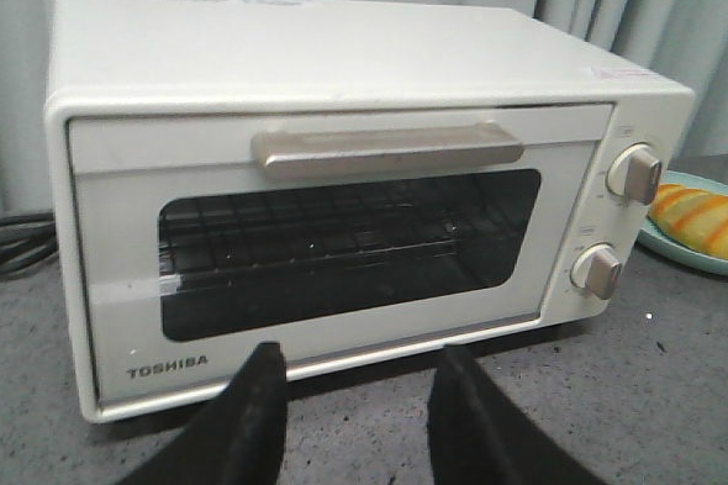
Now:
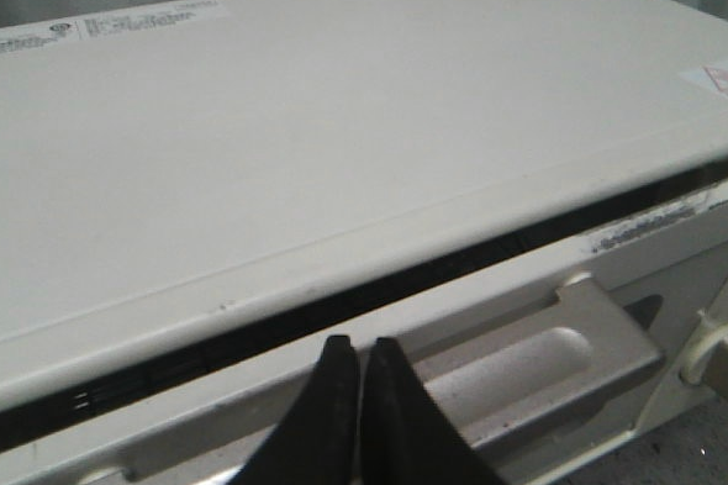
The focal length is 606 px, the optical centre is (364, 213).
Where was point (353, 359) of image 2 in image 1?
on the gripper
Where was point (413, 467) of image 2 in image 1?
on the gripper
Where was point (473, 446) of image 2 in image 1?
on the gripper
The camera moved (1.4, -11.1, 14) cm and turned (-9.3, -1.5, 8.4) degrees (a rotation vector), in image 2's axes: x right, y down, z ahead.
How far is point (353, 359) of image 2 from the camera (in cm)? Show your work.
In image 1: it moves with the camera, so can't triangulate
Estimated depth ≈ 10.3 cm
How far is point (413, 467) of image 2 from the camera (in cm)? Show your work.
In image 1: it moves with the camera, so can't triangulate
Estimated depth ≈ 7.3 cm
